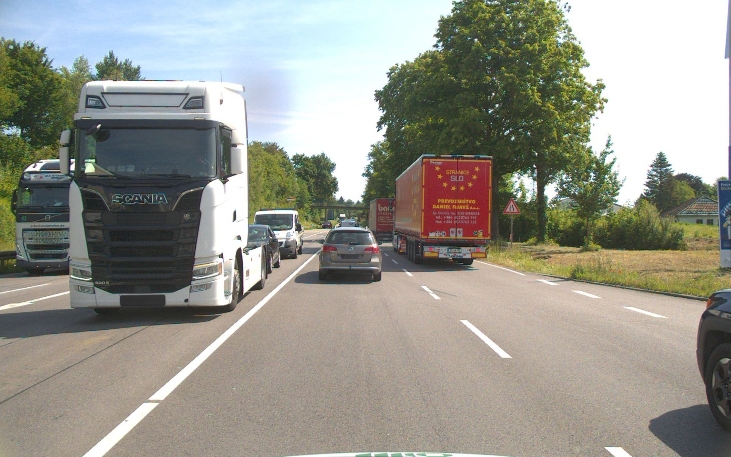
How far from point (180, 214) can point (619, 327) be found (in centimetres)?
713

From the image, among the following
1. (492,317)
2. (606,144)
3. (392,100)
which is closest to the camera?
(492,317)

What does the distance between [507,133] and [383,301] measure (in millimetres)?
31133

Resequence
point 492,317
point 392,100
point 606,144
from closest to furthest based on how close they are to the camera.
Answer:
1. point 492,317
2. point 606,144
3. point 392,100

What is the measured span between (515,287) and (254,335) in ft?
30.9

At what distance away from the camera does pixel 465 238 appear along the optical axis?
860 inches

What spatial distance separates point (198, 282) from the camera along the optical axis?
956cm

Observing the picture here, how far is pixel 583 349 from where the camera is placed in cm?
794

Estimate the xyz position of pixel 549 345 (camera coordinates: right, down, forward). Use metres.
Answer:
(2.36, 1.53, 8.14)

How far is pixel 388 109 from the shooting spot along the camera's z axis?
62.5 meters

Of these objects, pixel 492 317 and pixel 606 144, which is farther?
pixel 606 144

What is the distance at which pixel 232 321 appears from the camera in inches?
380

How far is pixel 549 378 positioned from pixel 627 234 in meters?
42.4

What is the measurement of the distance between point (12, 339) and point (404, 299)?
7248 millimetres

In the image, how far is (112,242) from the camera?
9.42 metres

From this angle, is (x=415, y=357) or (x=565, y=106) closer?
(x=415, y=357)

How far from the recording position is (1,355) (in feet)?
24.4

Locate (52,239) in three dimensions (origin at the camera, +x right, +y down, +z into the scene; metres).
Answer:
(-11.22, 0.49, 21.65)

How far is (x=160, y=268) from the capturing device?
31.1 ft

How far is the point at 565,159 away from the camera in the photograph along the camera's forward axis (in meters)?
38.7

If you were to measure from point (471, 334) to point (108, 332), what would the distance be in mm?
5215

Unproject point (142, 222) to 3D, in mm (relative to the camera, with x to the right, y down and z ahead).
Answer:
(-3532, -25, 9481)

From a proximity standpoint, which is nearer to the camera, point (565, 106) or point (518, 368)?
point (518, 368)
